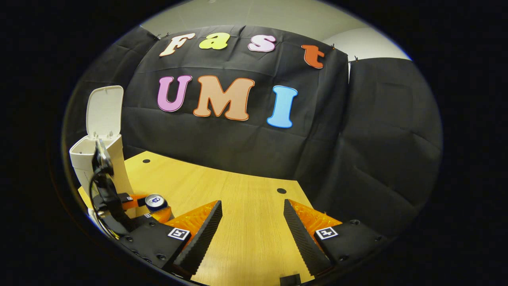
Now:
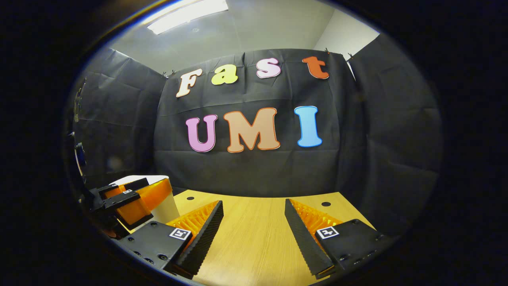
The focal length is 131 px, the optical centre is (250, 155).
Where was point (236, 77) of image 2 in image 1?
[226, 44]
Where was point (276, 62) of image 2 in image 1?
[273, 40]
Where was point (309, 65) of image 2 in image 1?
[307, 52]
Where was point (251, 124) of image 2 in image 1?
[224, 90]
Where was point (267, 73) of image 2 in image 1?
[258, 47]
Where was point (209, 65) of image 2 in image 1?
[204, 31]
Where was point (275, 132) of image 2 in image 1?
[246, 104]
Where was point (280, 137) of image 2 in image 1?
[250, 110]
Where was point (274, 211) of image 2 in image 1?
[228, 186]
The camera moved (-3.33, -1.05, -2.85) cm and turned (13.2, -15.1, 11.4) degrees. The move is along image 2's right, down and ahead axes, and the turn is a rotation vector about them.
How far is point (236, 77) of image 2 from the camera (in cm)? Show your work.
Same point in image 1: (226, 44)
Lens distortion: too large to triangulate
Estimated depth: about 79.2 cm
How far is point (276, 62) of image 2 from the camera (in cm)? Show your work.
Same point in image 1: (273, 40)
Lens distortion: too large to triangulate
Estimated depth: about 72.6 cm
